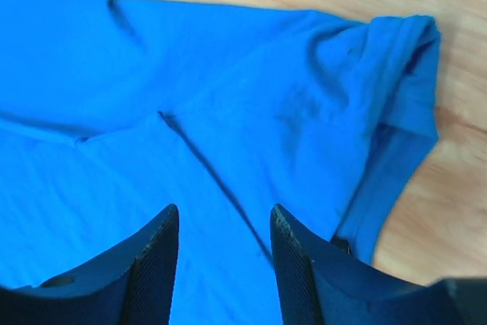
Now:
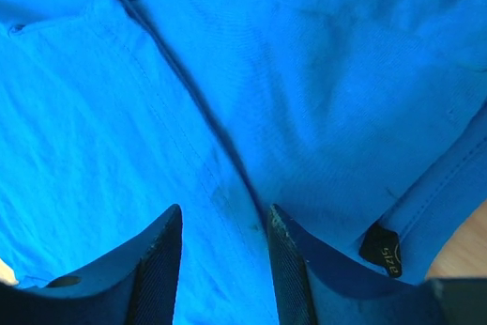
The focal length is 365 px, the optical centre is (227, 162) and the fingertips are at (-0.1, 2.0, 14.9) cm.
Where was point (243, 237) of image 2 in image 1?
[249, 262]
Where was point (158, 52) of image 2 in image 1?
[186, 144]
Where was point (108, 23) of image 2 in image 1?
[153, 129]
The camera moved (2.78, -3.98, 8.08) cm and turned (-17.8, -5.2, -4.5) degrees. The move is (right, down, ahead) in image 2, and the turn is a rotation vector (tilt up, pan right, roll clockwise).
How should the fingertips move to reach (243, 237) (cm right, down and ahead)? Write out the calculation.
In image 1: (249, 262)
Lens distortion: small
With the camera's turn undone = (249, 262) rotated by (17.8, 5.2, 4.5) degrees = (278, 149)
Disparity in y = 149 - 237 = -88 px
Pixels from centre = 149 - 162 = -13 px
Depth = (focal length × move down - pixels from centre × move ahead) / disparity = (365 × (-3.98) - (-13) × 8.08) / (-88) = (-1452.7 - (-105.04)) / (-88) = -1347.66 / (-88) = 15.3 cm
Right of the camera = (x - centre x) × depth / focal length = (243 - 227) × 15.3 / 365 = 0.7 cm
Down from the camera = (y - centre y) × depth / focal length = (237 - 162) × 15.3 / 365 = 3.1 cm
Offset = (right, down, depth) - fingertips = (0.7, 3.1, 15.3) - (-0.1, 2.0, 14.9) = (0.8, 1.1, 0.4) cm
If I closed now, would that point be between the fingertips? yes
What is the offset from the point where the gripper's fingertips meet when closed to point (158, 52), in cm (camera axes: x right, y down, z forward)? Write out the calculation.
In image 1: (186, 144)
Lens distortion: small
With the camera's turn undone = (186, 144) rotated by (17.8, 5.2, 4.5) degrees = (224, 23)
Disparity in x = 224 - 158 = 66 px
Pixels from centre = 224 - 227 = -3 px
Depth = (focal length × move right - pixels from centre × move ahead) / disparity = (365 × 2.78 - (-3) × 8.08) / 66 = (1014.7 - (-24.24)) / 66 = 1038.94 / 66 = 15.7 cm
Right of the camera = (x - centre x) × depth / focal length = (158 - 227) × 15.7 / 365 = -3.0 cm
Down from the camera = (y - centre y) × depth / focal length = (52 - 162) × 15.7 / 365 = -4.7 cm
Offset = (right, down, depth) - fingertips = (-3.0, -4.7, 15.7) - (-0.1, 2.0, 14.9) = (-2.9, -6.7, 0.8) cm
If I closed now, would that point be between the fingertips? no
